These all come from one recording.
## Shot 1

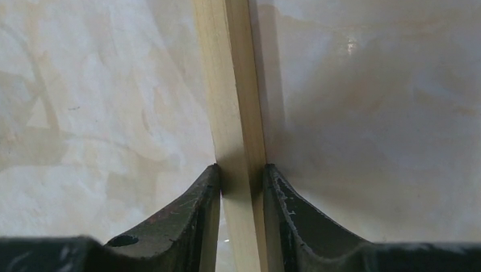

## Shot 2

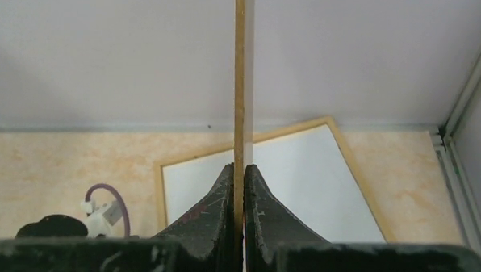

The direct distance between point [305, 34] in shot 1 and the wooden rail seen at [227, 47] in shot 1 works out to 2.8 centimeters.
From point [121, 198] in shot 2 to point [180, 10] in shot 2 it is 38.8 centimeters.
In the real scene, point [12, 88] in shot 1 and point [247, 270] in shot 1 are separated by 20.3 centimeters, point to point.
